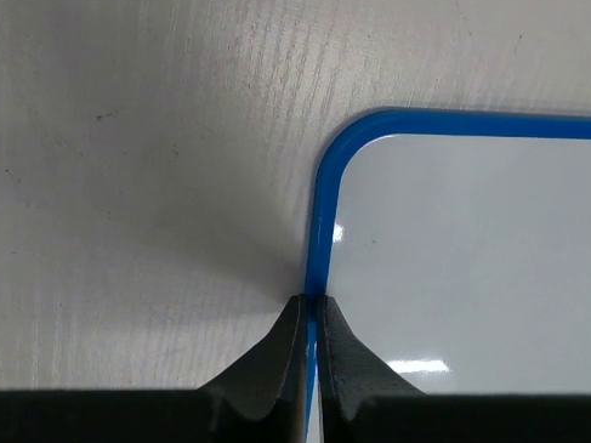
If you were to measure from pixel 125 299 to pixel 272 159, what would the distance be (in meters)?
0.057

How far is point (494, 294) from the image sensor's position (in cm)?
16.7

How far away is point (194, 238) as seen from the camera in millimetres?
132

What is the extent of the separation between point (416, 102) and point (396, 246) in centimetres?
4.4

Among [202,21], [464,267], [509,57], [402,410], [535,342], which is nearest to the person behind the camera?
[402,410]

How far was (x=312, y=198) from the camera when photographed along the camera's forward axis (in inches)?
5.32

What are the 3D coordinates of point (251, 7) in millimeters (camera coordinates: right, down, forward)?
(-10, -49, 112)

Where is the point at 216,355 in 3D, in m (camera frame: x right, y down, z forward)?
(-0.025, 0.042, 0.150)

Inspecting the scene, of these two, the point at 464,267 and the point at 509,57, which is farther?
the point at 464,267

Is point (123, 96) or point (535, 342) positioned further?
point (535, 342)

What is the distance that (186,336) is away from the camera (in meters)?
0.145

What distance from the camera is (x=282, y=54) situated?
0.386 ft

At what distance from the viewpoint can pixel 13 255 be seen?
4.82 inches

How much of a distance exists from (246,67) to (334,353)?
0.231ft

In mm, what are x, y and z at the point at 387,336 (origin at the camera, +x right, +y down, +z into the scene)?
(32, 40, 163)

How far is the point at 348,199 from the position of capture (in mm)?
137

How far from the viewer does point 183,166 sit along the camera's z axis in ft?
0.405

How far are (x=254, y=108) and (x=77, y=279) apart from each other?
6.6 centimetres

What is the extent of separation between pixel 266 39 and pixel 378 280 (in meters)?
0.079

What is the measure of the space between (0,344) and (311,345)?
0.091 m

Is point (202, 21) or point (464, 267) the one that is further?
point (464, 267)

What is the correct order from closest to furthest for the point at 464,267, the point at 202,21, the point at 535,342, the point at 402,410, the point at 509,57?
the point at 402,410
the point at 202,21
the point at 509,57
the point at 464,267
the point at 535,342

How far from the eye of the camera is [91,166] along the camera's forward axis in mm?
118
